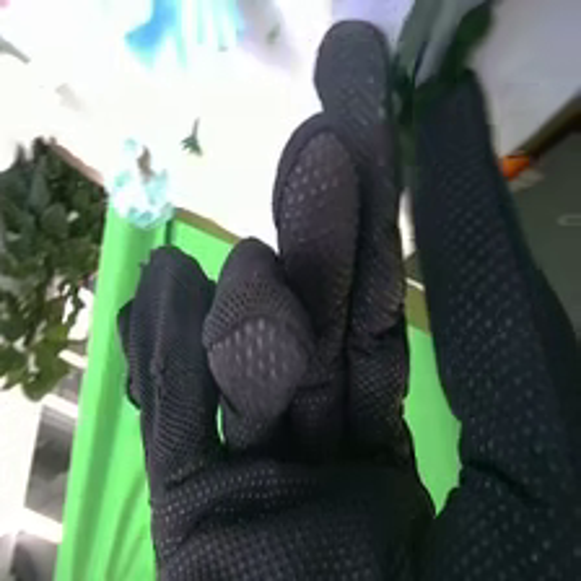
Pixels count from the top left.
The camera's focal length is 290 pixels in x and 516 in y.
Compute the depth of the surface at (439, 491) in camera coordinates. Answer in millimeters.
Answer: 1130 millimeters.
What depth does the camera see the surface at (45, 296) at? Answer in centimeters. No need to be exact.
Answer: 248 centimeters.
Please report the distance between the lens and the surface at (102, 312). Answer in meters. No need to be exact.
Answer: 1.19 meters.
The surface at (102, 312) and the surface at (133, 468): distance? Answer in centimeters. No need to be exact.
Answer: 38 centimeters.
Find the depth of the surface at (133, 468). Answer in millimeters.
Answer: 1165 millimeters.
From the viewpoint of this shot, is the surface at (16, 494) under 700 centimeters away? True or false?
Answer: True.
